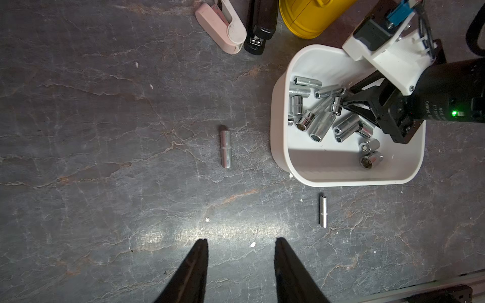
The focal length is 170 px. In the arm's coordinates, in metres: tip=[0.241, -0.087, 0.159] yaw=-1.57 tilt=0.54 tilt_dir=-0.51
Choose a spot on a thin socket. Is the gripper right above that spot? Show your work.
Thin socket: at (323, 210)
Spot straight below the gripper: (210, 188)
Gap right in the image ~ 0.184 m
Gap up in the image ~ -0.044 m
Image right, in the arm's axes = (cos(yaw), sin(yaw)) = (cos(-1.57), sin(-1.57)) = (0.001, -1.000)
Image up, in the arm's axes = (-sin(yaw), cos(yaw)) = (1.000, 0.001)
Move = gap right * image right + gap up * image up = 0.184 * (0.001, -1.000) + (-0.044) * (1.000, 0.001) = (-0.044, -0.184) m
New position = tip + move = (0.241, -0.087) + (-0.044, -0.184) = (0.197, -0.271) m
Length of the move = sqrt((-0.044)**2 + (-0.184)**2) = 0.189 m
Lined up (within 0.02 m)? 0.189 >= 0.02, so no
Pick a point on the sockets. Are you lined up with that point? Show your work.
Sockets: at (321, 125)
Spot straight below the gripper: (210, 188)
Gap right in the image ~ 0.171 m
Gap up in the image ~ 0.086 m
Image right, in the arm's axes = (cos(yaw), sin(yaw)) = (cos(-1.57), sin(-1.57)) = (0.001, -1.000)
Image up, in the arm's axes = (-sin(yaw), cos(yaw)) = (1.000, 0.001)
Move = gap right * image right + gap up * image up = 0.171 * (0.001, -1.000) + 0.086 * (1.000, 0.001) = (0.086, -0.171) m
New position = tip + move = (0.241, -0.087) + (0.086, -0.171) = (0.327, -0.258) m
Length of the move = sqrt(0.086**2 + (-0.171)**2) = 0.191 m
Lined up (within 0.02 m)? 0.191 >= 0.02, so no
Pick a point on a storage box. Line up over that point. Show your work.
Storage box: at (279, 136)
Spot straight below the gripper: (210, 188)
Gap right in the image ~ 0.079 m
Gap up in the image ~ 0.066 m
Image right, in the arm's axes = (cos(yaw), sin(yaw)) = (cos(-1.57), sin(-1.57)) = (0.001, -1.000)
Image up, in the arm's axes = (-sin(yaw), cos(yaw)) = (1.000, 0.001)
Move = gap right * image right + gap up * image up = 0.079 * (0.001, -1.000) + 0.066 * (1.000, 0.001) = (0.066, -0.079) m
New position = tip + move = (0.241, -0.087) + (0.066, -0.079) = (0.307, -0.166) m
Length of the move = sqrt(0.066**2 + (-0.079)**2) = 0.103 m
Already lined up (within 0.02 m)? 0.103 >= 0.02, so no
